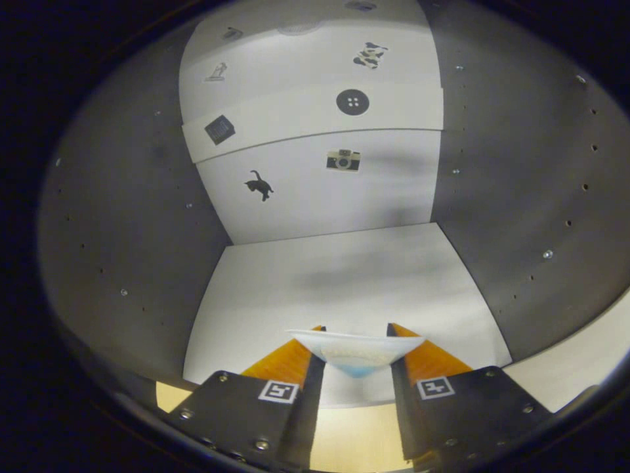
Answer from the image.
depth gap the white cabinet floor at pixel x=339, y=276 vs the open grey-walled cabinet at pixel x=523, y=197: 15.3 cm
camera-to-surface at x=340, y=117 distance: 23.1 cm
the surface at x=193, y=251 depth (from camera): 26.0 cm
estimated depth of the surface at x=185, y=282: 23.2 cm
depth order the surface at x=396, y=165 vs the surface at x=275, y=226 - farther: The surface at x=275, y=226
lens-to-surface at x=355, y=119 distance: 23.2 cm
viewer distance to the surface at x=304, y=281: 25.8 cm
